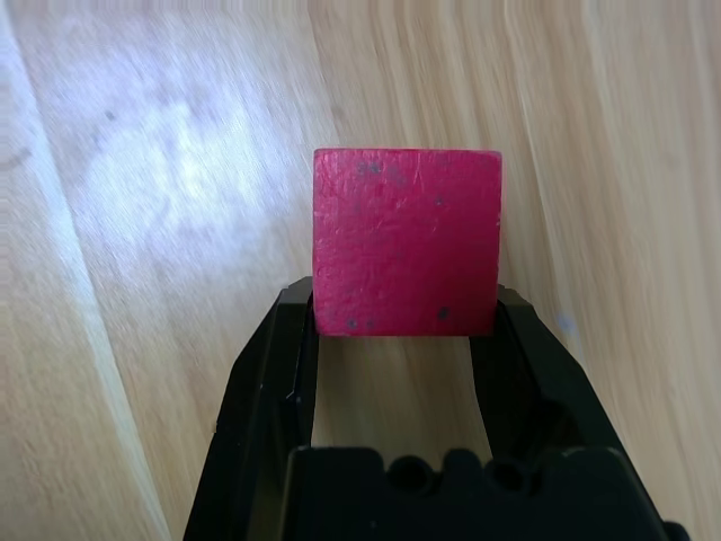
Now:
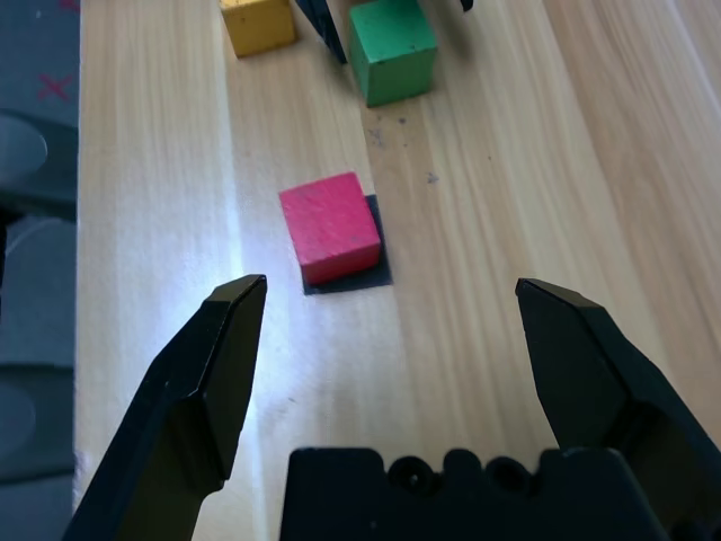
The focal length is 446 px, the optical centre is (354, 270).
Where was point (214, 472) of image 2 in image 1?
on the gripper
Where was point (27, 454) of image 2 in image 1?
out of view
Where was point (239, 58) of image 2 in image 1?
out of view
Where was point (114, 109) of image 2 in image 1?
out of view
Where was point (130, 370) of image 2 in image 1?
out of view
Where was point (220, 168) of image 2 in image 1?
out of view
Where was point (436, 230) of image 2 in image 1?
out of view
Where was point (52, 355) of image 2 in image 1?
out of view
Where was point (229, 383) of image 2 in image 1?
on the gripper
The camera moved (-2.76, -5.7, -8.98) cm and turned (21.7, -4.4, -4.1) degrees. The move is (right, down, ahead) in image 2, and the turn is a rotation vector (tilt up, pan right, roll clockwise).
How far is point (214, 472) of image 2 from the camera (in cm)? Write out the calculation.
Match in image 1: it moves with the camera, so can't triangulate
Estimated depth ≈ 9.0 cm
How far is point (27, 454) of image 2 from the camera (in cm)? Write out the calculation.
Match in image 1: out of view, so can't triangulate
Estimated depth ≈ 33.3 cm
